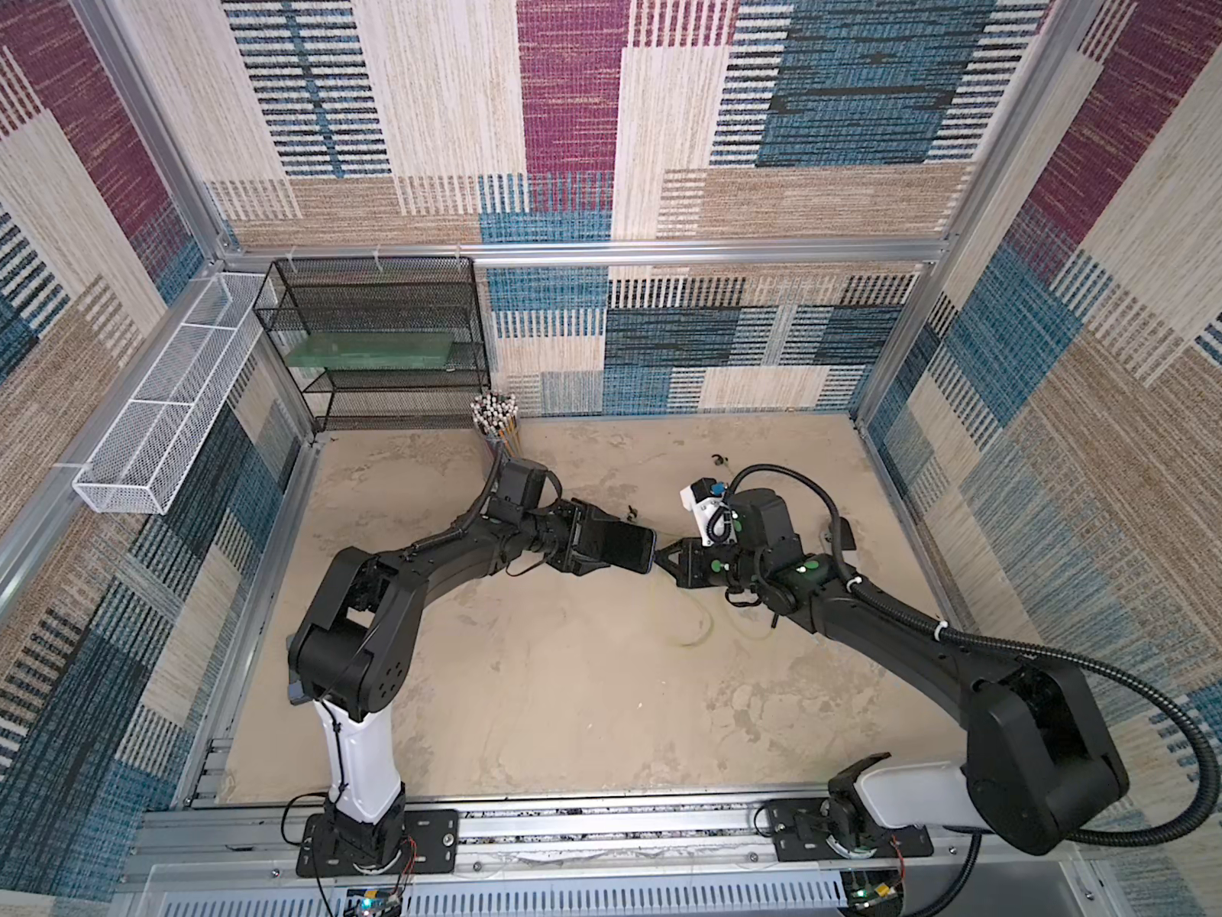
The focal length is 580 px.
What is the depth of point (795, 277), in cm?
103.0
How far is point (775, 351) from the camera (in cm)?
115.7
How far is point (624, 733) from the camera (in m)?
0.843
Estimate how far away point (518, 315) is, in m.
1.080
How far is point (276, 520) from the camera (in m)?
1.139
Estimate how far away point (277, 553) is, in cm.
107.6
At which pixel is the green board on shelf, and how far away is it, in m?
(310, 350), 1.040 m
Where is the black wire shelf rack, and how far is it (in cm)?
(392, 341), 108.5 cm
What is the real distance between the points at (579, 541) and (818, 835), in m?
0.487
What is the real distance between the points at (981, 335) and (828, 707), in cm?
62.6
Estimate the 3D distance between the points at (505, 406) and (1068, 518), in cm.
81.9
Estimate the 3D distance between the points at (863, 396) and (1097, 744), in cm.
90.1
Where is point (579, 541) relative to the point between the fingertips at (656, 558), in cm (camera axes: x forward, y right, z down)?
-2.3, -11.5, -2.8
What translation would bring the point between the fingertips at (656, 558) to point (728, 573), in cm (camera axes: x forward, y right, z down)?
-12.5, 7.1, 0.2
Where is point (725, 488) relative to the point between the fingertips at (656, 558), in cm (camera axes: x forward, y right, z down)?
-7.9, 8.0, -10.5
